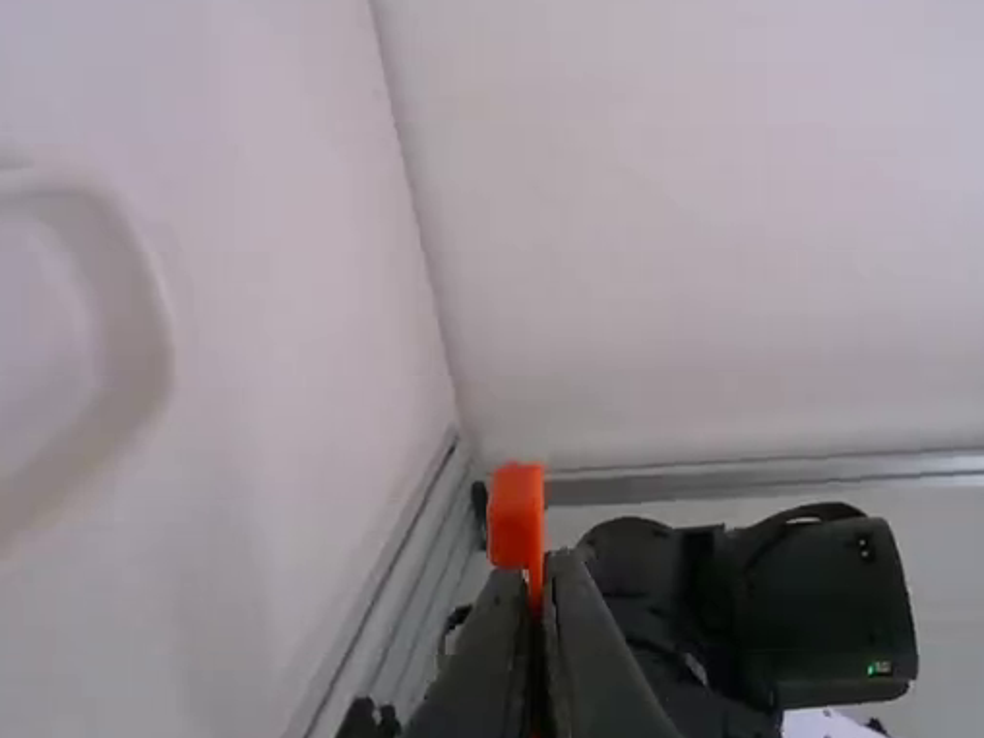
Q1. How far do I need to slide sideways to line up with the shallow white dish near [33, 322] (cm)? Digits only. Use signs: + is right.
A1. -24.2

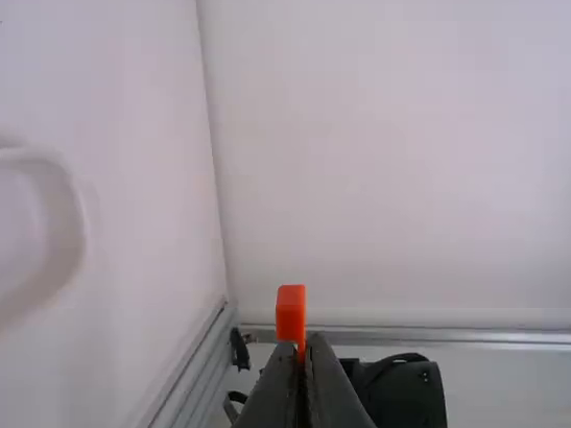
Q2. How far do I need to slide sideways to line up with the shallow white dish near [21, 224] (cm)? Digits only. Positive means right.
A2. -26.6

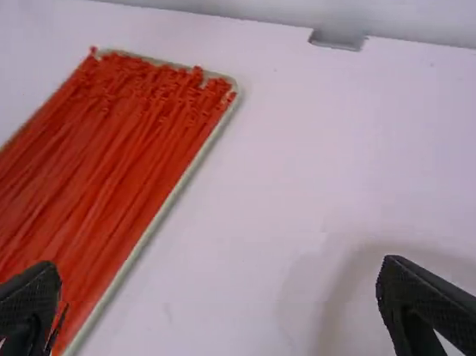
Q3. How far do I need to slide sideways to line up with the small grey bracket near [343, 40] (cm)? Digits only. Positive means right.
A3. 15.4

